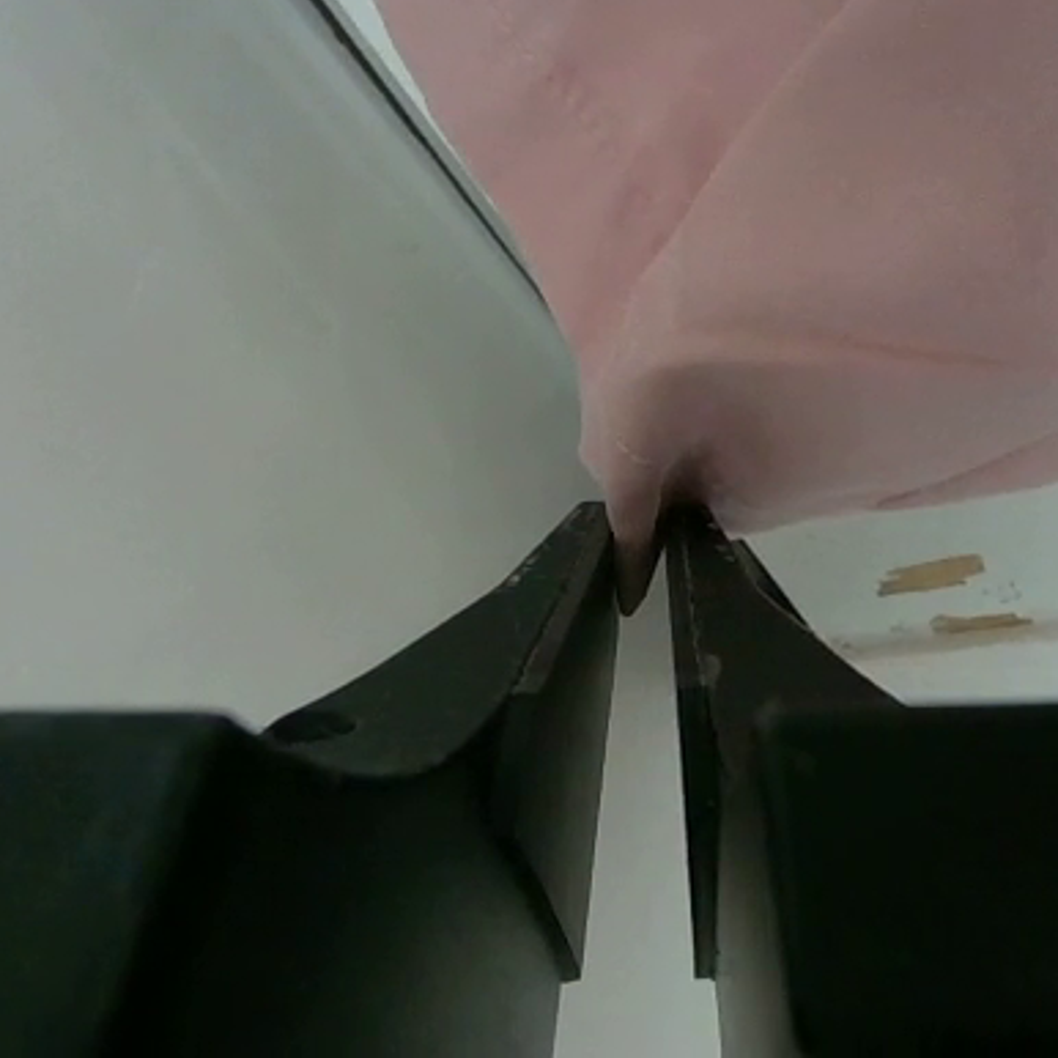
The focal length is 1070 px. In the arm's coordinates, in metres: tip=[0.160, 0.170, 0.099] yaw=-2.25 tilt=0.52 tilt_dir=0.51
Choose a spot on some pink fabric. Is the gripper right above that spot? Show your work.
Pink fabric: at (1048, 97)
Where the gripper would land: (636, 534)
Gap right in the image ≈ 0.036 m
Gap up in the image ≈ 0.056 m
Image right, in the arm's axes = (cos(yaw), sin(yaw)) = (cos(-2.25), sin(-2.25)) = (-0.628, -0.778)
Image up, in the arm's axes = (-sin(yaw), cos(yaw)) = (0.778, -0.628)
Move = gap right · image right + gap up · image up = 0.036 · (-0.628, -0.778) + 0.056 · (0.778, -0.628) = (0.021, -0.063) m
Target = tip + move = (0.160, 0.170) + (0.021, -0.063) = (0.181, 0.107) m
Distance to move = √(0.021² + (-0.063)²) = 0.066 m
Lined up (within 0.02 m)? 0.066 ≥ 0.02, so no
